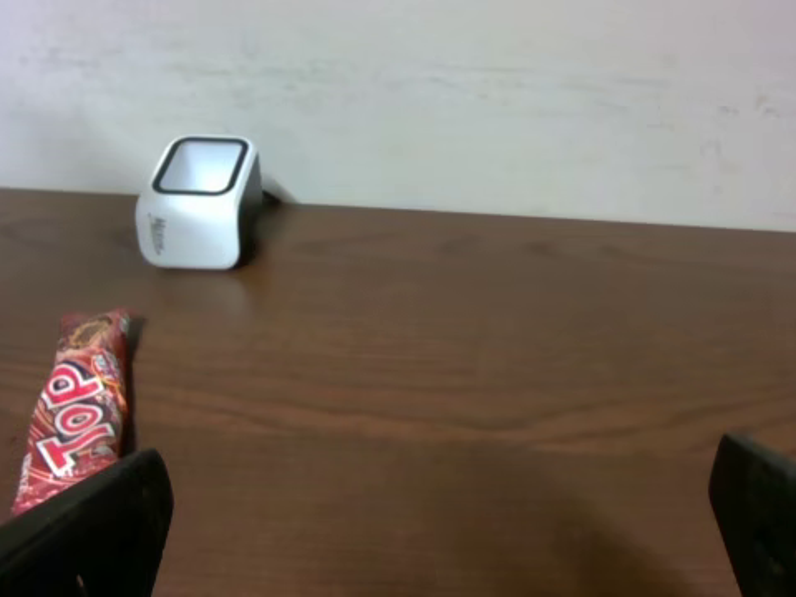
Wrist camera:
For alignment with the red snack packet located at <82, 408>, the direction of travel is left.
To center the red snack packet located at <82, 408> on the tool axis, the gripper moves 0.198 m to the left and 0.113 m down.
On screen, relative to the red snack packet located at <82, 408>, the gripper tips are lower.
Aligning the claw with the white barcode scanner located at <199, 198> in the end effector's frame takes 0.198 m to the left and 0.042 m down.
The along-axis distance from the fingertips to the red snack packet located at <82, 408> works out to 0.176 m.
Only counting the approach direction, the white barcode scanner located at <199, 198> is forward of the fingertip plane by 0.377 m.
